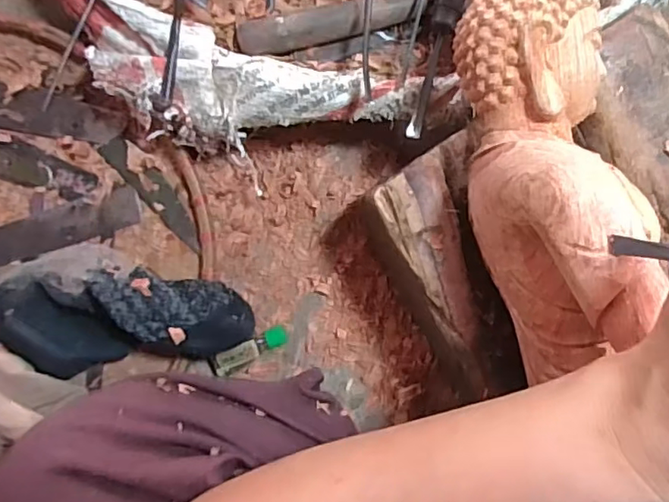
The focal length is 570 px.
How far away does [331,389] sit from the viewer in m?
0.40

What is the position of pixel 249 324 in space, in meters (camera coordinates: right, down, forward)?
(-0.051, 0.044, 0.376)

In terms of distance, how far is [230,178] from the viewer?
0.40m

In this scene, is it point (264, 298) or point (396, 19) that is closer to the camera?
point (396, 19)

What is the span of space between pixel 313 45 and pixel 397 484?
241 mm

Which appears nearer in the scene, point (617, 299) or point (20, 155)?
point (617, 299)

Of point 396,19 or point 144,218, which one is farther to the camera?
point 144,218

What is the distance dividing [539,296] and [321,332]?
0.632 feet

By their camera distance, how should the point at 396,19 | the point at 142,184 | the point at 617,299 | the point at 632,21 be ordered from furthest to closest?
1. the point at 142,184
2. the point at 396,19
3. the point at 632,21
4. the point at 617,299

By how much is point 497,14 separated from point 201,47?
0.540ft

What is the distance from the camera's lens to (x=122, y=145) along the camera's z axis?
1.279 ft

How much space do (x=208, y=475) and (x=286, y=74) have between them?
8.27 inches

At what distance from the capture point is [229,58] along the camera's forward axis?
1.056 ft

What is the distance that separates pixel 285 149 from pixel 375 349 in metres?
0.15

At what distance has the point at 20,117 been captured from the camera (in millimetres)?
387

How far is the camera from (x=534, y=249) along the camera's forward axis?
229 millimetres

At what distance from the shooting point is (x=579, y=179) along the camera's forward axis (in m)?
0.21

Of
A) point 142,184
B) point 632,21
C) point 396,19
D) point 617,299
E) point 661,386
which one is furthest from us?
point 142,184

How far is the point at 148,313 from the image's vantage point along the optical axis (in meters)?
0.36

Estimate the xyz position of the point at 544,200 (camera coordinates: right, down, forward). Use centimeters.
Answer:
(8.2, -2.0, 21.1)

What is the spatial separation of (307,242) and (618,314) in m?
0.23

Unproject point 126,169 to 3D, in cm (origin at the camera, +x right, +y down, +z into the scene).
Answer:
(-13.1, -5.4, 39.1)

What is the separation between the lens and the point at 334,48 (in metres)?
0.34
